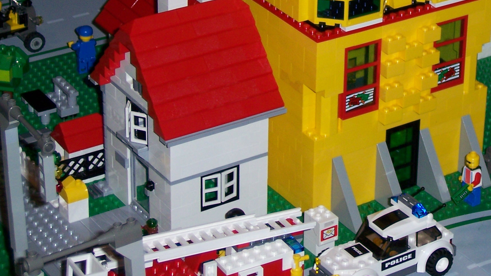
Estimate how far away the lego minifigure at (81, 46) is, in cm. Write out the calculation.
Opposite edges: (76, 27), (87, 73)
True span: about 4.0 cm
Span in pixels = sqrt((87 - 76)^2 + (73 - 27)^2) = 47 px
Focal length: about 1610 px
Distance from the camera = focal length * true span / span in pixels = 1610 * 4.0 / 47 = 137.0 cm
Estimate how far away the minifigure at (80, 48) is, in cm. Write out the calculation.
Opposite edges: (77, 27), (88, 71)
True span: about 4.0 cm
Span in pixels = sqrt((88 - 77)^2 + (71 - 27)^2) = 45 px
Distance from the camera = focal length * true span / span in pixels = 1610 * 4.0 / 45 = 143.1 cm
